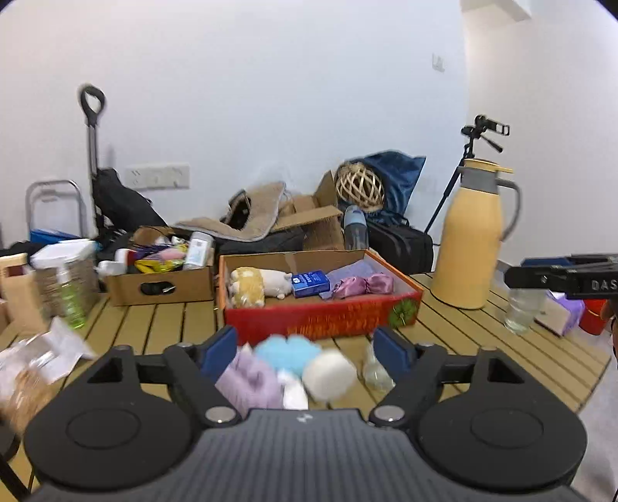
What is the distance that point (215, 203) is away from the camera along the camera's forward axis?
1.07 meters

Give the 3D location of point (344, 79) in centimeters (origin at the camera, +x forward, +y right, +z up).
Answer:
(105.2, 16.6, 76.9)

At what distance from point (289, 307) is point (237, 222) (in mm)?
591

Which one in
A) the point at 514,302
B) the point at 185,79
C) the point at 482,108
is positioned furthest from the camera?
the point at 482,108

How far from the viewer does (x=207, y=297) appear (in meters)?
0.53

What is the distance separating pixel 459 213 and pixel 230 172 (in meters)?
0.83

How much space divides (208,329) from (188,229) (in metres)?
0.36

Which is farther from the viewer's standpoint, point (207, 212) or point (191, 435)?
point (207, 212)

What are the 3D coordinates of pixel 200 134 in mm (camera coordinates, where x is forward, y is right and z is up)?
(963, -397, 472)

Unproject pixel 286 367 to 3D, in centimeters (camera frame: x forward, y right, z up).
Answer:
(33.4, -2.3, -13.1)

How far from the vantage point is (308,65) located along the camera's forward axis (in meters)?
0.99

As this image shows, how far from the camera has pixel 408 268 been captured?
2.387 feet

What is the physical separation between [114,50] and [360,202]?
3.898 ft

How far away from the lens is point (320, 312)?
413mm

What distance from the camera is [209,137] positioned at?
0.98 m

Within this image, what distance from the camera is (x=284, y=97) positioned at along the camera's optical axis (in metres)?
1.01

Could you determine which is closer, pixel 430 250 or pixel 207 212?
pixel 430 250

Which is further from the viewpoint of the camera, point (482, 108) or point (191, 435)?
point (482, 108)

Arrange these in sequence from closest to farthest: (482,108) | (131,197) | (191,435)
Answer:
(191,435) < (131,197) < (482,108)

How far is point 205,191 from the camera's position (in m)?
1.04

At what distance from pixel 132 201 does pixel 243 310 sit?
25.55 inches

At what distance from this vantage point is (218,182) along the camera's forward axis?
41.18 inches

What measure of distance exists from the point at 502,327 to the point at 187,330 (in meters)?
0.59
